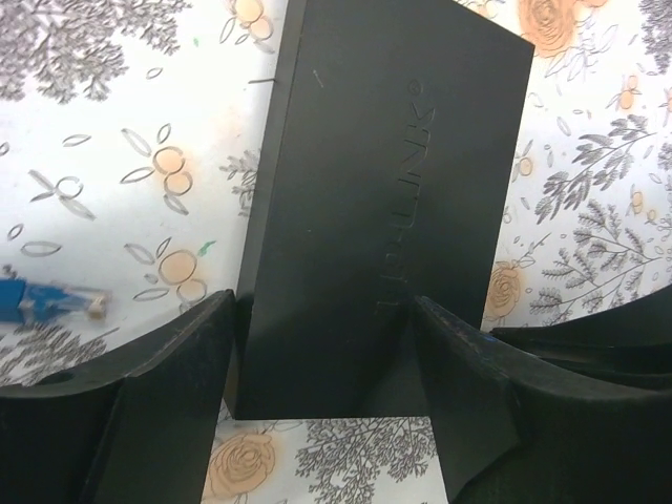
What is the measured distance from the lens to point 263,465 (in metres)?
0.17

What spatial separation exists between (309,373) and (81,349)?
2.99 inches

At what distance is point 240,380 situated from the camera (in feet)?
0.44

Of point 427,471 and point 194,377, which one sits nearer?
point 194,377

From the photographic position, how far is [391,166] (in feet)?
0.48

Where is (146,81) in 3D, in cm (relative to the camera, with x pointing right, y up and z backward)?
(-5.9, 5.7, -13.3)

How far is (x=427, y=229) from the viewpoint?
156 millimetres

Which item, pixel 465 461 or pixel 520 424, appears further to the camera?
pixel 465 461

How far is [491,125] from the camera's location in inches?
6.36

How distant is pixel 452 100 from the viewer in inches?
6.01

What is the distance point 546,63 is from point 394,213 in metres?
0.13

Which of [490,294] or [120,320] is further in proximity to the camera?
[490,294]

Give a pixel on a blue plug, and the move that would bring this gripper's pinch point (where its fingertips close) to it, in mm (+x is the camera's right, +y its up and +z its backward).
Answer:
[42,303], offset (-79, 4, 35)

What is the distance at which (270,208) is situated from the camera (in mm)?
131

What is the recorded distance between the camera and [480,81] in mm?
157

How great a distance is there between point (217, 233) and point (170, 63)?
0.06 meters

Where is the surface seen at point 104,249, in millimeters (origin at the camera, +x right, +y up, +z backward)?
(-73, 2, -134)

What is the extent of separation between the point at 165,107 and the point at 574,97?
20.6 cm

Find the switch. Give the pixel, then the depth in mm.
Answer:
(378, 200), 146 mm
